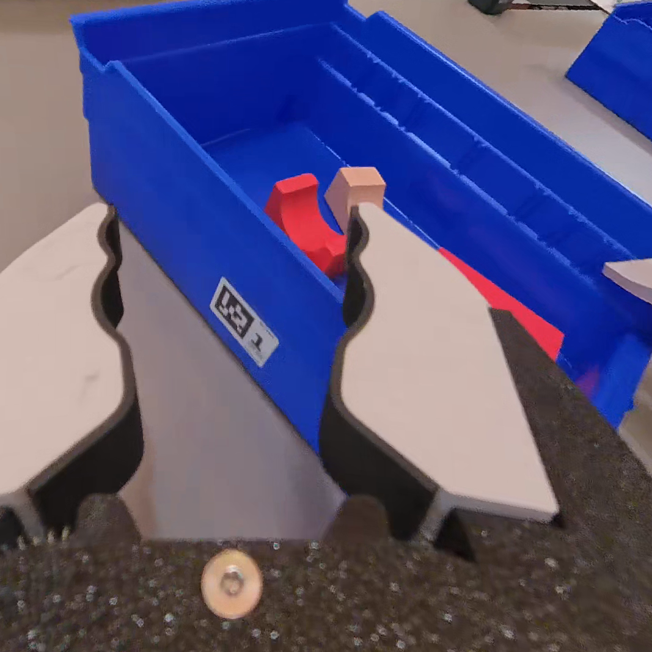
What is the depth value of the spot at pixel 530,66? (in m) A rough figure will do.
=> It's 0.71 m away.
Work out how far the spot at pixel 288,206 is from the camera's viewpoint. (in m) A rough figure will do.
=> Around 0.28 m.
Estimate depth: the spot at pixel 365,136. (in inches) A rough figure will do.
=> Close to 14 in.
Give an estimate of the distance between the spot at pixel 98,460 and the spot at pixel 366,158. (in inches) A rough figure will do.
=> approx 13 in
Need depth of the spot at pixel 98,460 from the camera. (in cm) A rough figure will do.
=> Looks like 7 cm.
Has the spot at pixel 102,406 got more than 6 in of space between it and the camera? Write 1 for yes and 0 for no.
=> 0
